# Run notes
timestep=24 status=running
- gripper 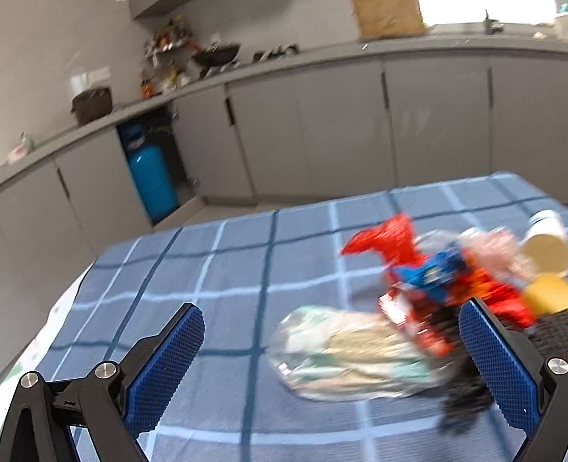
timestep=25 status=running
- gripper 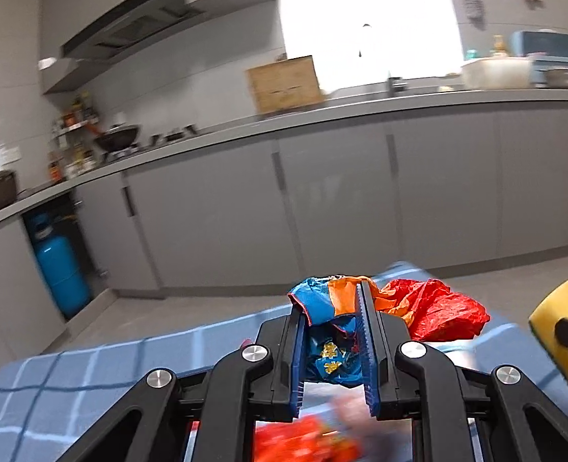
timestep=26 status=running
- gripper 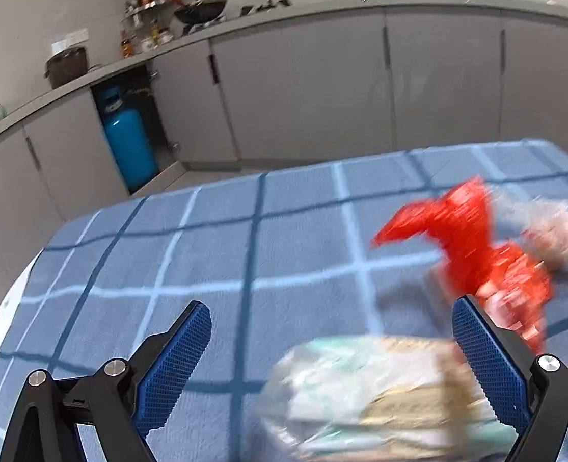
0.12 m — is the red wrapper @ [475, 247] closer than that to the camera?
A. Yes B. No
B
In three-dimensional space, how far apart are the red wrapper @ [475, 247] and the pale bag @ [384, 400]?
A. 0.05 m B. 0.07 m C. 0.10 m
C
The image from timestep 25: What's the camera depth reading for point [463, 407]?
0.05 m
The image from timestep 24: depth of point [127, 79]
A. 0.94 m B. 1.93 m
B
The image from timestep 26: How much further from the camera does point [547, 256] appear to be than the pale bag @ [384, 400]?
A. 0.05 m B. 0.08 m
B
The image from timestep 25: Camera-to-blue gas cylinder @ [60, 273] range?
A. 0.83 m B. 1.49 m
B
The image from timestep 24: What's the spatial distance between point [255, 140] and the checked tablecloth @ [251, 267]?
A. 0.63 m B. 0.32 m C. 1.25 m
C
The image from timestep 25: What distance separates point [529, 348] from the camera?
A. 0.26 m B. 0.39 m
A
